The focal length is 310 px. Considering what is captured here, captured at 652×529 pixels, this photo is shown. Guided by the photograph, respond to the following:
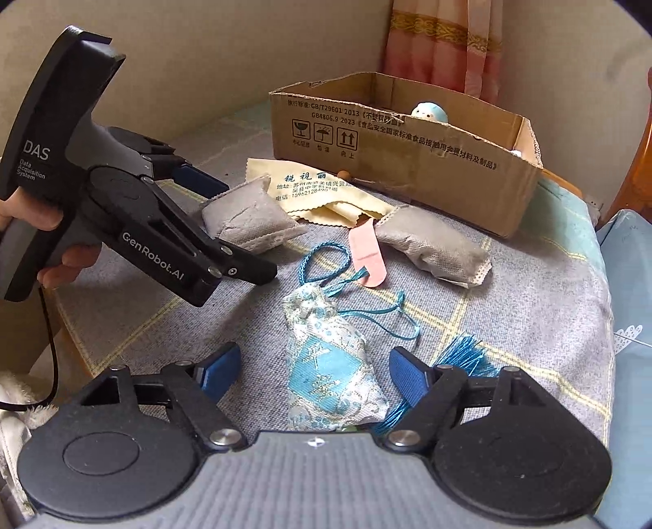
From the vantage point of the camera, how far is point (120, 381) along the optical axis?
0.08 metres

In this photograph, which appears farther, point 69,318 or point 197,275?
point 69,318

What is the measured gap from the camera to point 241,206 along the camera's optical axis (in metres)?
0.21

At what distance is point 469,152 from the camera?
7.60 inches

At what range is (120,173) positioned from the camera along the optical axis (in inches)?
4.81

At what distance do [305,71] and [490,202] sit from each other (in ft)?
1.66

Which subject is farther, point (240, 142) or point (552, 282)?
point (240, 142)

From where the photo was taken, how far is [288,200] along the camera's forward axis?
0.24 metres

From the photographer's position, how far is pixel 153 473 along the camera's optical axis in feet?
0.14

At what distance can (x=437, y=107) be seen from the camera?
0.983ft

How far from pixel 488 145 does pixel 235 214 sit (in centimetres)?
19.2

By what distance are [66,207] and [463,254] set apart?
0.23 meters

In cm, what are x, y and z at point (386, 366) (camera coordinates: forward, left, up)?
(15.5, -3.7, -4.7)

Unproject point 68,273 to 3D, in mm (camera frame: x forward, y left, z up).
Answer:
(139, 150, 3)

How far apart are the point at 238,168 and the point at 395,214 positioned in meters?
0.17

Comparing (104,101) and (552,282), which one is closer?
(552,282)

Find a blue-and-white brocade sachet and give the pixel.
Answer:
(330, 366)

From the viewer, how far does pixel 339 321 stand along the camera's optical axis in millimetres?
145
